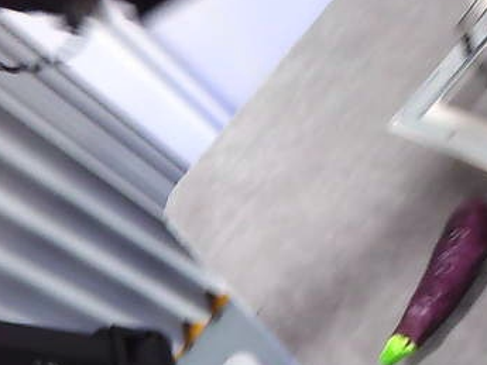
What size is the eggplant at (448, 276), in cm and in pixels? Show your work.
Actual size ≈ 14.9 cm
Edges: (408, 356), (486, 203)
Apparent size = sqrt((486 - 408)^2 + (356 - 203)^2) = 172 px
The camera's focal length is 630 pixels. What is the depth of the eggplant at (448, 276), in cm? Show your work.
Depth = focal length * actual size / apparent size = 630 * 14.9 / 172 = 54.6 cm
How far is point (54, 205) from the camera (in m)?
1.556
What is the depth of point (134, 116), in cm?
151.2
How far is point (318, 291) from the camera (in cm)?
66.8
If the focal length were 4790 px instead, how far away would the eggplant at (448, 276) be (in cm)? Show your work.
Depth = focal length * actual size / apparent size = 4790 * 14.9 / 172 = 414.9 cm
